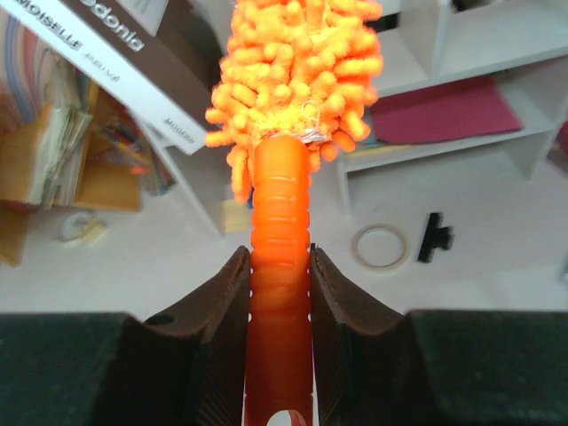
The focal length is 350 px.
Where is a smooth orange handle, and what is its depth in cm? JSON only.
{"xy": [279, 346], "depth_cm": 12.1}
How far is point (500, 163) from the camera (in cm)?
63.5
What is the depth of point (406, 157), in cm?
53.7
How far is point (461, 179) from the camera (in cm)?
63.2
